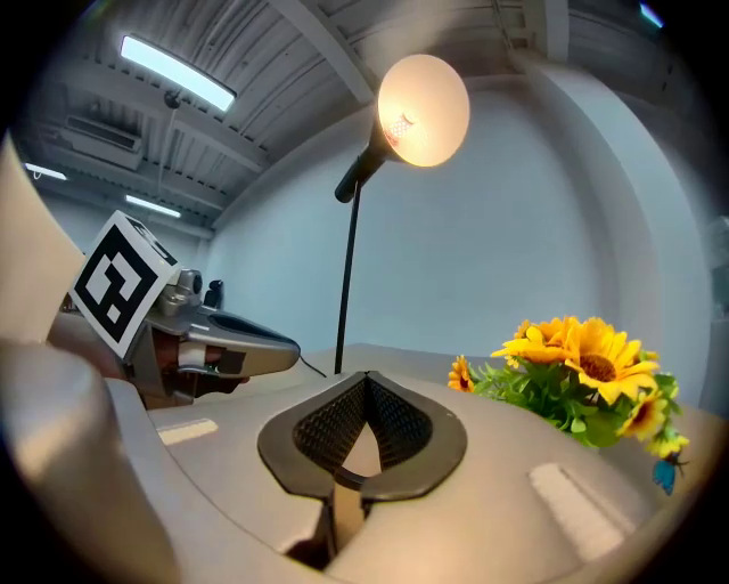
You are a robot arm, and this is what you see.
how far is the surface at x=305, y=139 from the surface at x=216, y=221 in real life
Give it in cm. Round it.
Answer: 307 cm
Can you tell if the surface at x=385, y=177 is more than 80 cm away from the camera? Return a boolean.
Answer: true
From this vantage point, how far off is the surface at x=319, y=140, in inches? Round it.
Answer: 61 in
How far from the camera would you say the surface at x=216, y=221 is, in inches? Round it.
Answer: 122 in
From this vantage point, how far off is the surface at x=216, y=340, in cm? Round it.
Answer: 9 cm
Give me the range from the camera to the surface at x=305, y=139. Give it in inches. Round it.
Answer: 65 in
